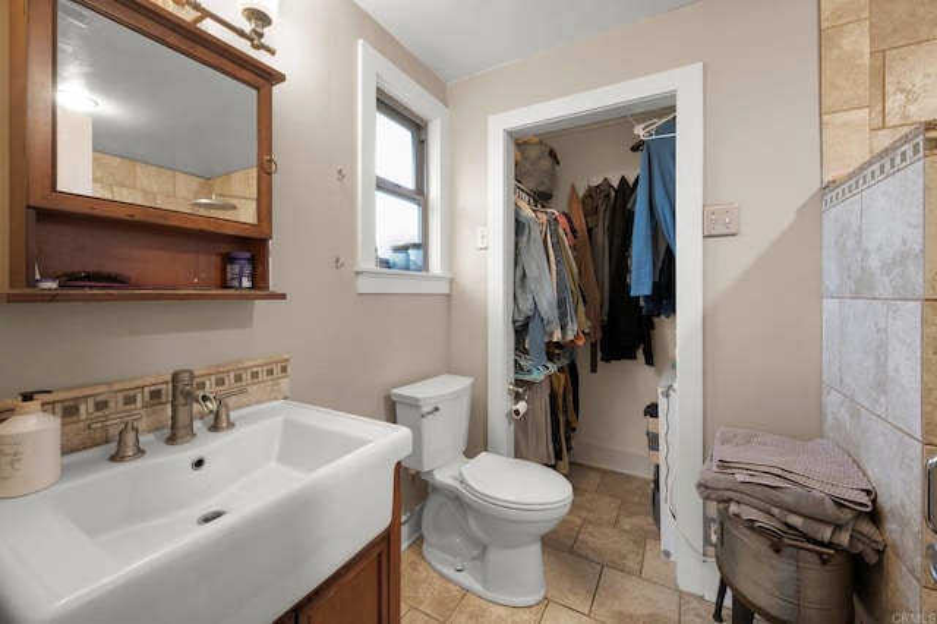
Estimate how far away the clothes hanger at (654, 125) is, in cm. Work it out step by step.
Opposite edges: (633, 128), (675, 119)
True size ≈ 19.7 cm
Size in pixels = sqrt((675 - 633)^2 + (128 - 119)^2) = 43 px
Focal length ≈ 380 px
Depth = focal length * true size / size in pixels = 380 * 19.7 / 43 = 174.1 cm
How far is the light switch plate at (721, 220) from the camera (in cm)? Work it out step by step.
Opposite edges: (703, 220), (739, 220)
True size ≈ 13.2 cm
Size in pixels = 739 - 703 = 36 px
Depth = focal length * true size / size in pixels = 380 * 13.2 / 36 = 139.3 cm
